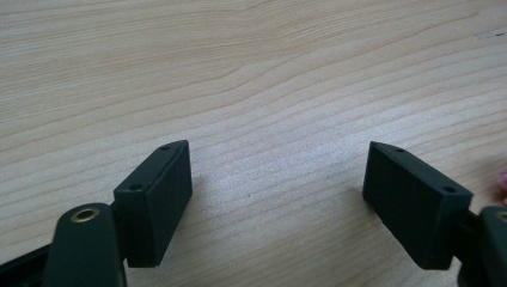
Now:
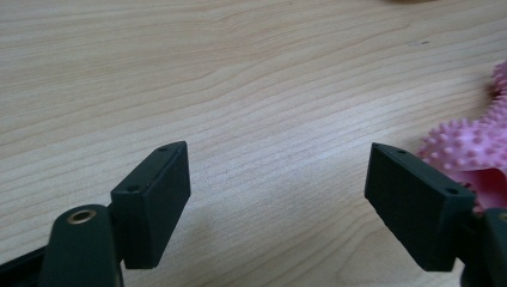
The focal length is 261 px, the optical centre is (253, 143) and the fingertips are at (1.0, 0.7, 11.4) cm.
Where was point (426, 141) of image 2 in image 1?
out of view
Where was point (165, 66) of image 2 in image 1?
[182, 63]
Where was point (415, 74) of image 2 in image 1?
[488, 75]
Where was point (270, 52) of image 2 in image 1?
[305, 46]
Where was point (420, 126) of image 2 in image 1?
[498, 142]
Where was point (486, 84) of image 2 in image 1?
out of view
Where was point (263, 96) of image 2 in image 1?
[295, 100]
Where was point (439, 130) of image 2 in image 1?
out of view
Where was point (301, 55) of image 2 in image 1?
[342, 51]
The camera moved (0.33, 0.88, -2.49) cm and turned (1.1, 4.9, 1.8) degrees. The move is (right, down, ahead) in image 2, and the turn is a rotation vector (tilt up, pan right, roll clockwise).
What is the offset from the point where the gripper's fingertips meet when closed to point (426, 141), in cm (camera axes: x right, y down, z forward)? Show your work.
Same point in image 1: out of view, so can't triangulate
Depth by eye ≈ 12.6 cm
Right of the camera = (x − centre x) × depth ÷ focal length = (426 − 253) × 12.6 ÷ 261 = 8.4 cm
Down from the camera = (y − centre y) × depth ÷ focal length = (141 − 143) × 12.6 ÷ 261 = -0.1 cm
Offset = (right, down, depth) − fingertips = (8.4, -0.1, 12.6) − (1.0, 0.7, 11.4) = (7.4, -0.8, 1.2) cm
Between the fingers? no
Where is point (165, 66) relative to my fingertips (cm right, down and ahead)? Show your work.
Same point in image 1: (182, 63)
Lens distortion: small
With the camera's turn undone = (182, 63) rotated by (-1.1, -4.9, -1.8) degrees = (155, 69)
Disparity in x = 155 − 165 = -10 px
Pixels from centre = 155 − 253 = -98 px
Depth = (focal length × move right − pixels from centre × move ahead) ÷ disparity = (261 × 0.33 − (-98) × (-2.49)) ÷ (-10) = (86.13 − 244.02) ÷ (-10) = -157.89 ÷ (-10) = 15.8 cm
Right of the camera = (x − centre x) × depth ÷ focal length = (165 − 253) × 15.8 ÷ 261 = -5.3 cm
Down from the camera = (y − centre y) × depth ÷ focal length = (66 − 143) × 15.8 ÷ 261 = -4.7 cm
Offset = (right, down, depth) − fingertips = (-5.3, -4.7, 15.8) − (1.0, 0.7, 11.4) = (-6.3, -5.4, 4.4) cm
Between the fingers? no
